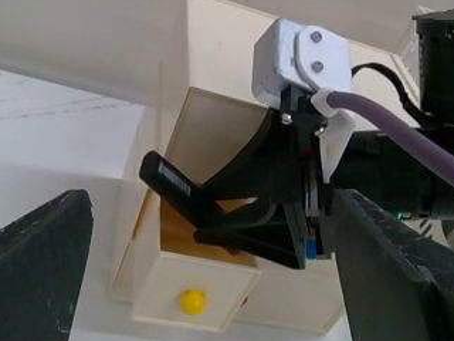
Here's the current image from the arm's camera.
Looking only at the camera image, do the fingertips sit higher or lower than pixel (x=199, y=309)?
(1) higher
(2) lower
(1) higher
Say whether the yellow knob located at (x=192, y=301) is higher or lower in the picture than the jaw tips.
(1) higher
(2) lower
(2) lower
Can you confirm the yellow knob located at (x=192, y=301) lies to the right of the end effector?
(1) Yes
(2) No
(2) No
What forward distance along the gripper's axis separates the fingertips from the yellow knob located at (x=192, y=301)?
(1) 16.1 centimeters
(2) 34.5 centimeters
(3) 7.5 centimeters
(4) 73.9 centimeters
(3) 7.5 centimeters
